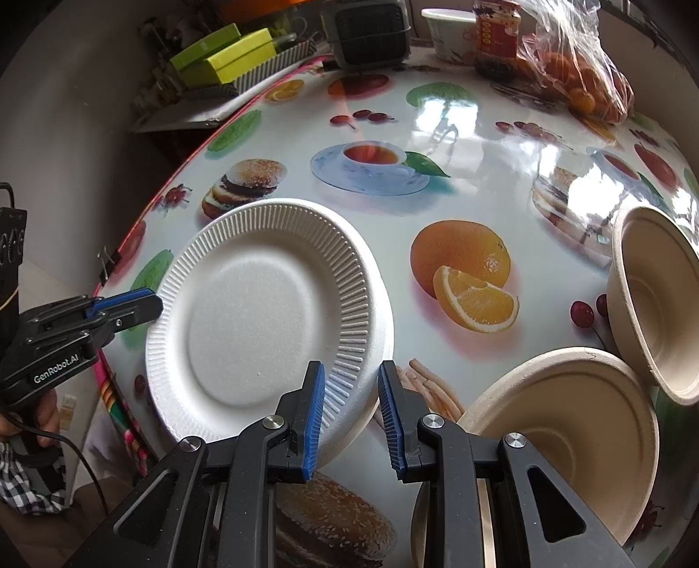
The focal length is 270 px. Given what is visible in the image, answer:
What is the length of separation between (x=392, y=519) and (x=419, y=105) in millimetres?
354

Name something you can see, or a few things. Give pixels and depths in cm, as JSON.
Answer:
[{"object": "white ribbed paper plate", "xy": [258, 307], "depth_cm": 15.6}]

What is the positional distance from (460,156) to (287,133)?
188 millimetres

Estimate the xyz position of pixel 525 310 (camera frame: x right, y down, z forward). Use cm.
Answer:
(10.4, 1.4, 13.8)

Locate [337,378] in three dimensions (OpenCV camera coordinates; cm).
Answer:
(-0.6, 4.4, 12.3)

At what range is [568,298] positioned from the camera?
13.3 centimetres

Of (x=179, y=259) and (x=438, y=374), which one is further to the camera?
(x=179, y=259)

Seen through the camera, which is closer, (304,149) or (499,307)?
(499,307)

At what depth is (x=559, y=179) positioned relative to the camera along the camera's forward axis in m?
0.17

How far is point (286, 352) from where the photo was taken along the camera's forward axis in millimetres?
141

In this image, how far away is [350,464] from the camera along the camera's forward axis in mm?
123

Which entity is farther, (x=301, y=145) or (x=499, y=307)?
(x=301, y=145)

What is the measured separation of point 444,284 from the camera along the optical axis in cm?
15.6

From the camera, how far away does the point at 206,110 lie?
42.4 cm

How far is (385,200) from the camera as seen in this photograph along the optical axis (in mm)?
194

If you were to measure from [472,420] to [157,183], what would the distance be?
1.25 metres

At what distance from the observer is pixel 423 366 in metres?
0.14

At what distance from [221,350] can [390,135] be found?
0.23 m
